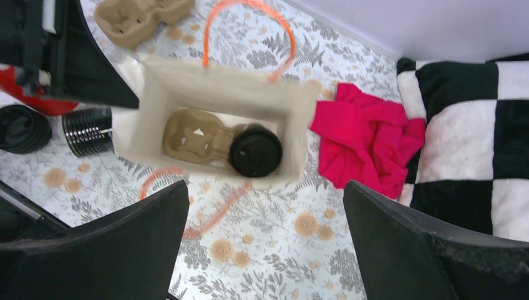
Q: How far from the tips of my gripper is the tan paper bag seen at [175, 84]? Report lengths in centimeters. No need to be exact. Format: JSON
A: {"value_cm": 28}
